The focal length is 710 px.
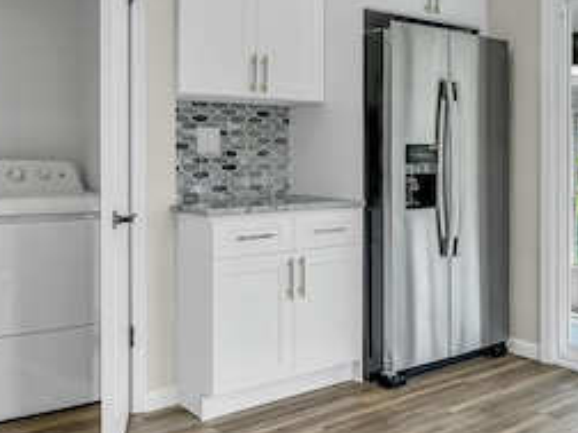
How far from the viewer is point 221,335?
3.18 m

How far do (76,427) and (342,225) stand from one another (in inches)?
58.4

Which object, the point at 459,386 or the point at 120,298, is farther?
the point at 459,386

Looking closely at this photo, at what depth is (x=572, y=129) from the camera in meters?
3.82

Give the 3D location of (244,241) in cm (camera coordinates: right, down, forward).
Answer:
(-19, 10, 321)

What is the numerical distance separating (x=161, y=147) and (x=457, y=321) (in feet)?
5.87

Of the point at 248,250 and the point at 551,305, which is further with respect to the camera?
the point at 551,305

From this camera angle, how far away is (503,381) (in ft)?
11.9

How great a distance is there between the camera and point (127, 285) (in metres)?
3.24

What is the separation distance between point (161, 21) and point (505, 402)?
2358 mm

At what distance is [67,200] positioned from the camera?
129 inches

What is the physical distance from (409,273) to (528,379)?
2.70 ft

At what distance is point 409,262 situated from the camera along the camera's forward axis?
359cm

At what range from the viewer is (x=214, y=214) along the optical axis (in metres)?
3.12

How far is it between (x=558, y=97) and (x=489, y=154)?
1.58ft

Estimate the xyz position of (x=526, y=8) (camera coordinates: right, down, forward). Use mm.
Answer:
(1338, -1174, 3832)

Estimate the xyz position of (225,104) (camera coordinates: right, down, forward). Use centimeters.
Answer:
(-33, -60, 376)

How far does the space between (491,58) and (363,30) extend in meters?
0.81

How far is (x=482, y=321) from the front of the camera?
393 cm

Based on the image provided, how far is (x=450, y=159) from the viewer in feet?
12.0
